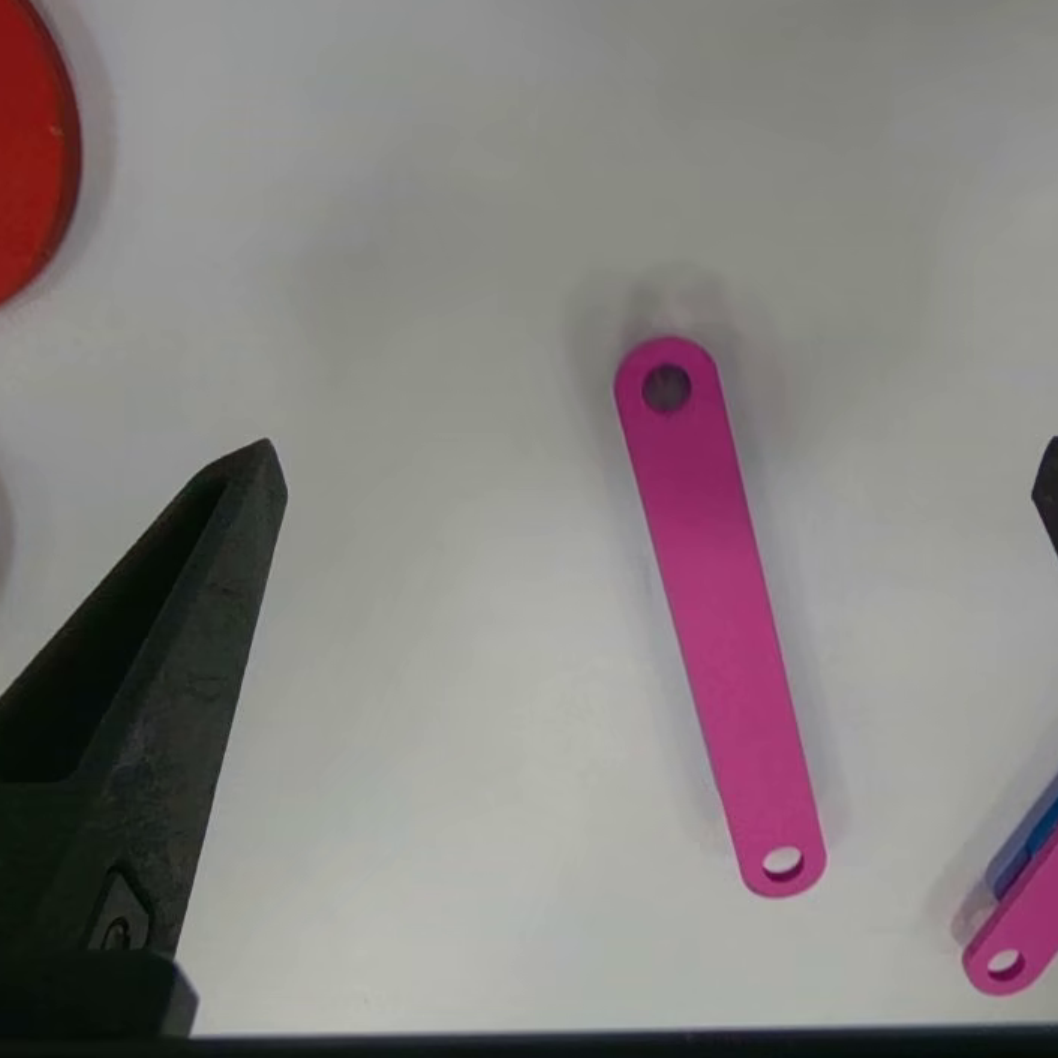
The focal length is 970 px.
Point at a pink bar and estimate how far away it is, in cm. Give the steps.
Pixel: (673, 415)
Opposite edges: (677, 628), (768, 606)
Size in pixels = sqrt((768 - 677)^2 + (628 - 606)^2) = 94 px
True size ≈ 1.9 cm
Depth = focal length * true size / size in pixels = 970 * 1.9 / 94 = 19.6 cm
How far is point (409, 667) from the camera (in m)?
0.205
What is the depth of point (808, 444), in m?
0.198
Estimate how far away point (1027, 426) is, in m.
0.201
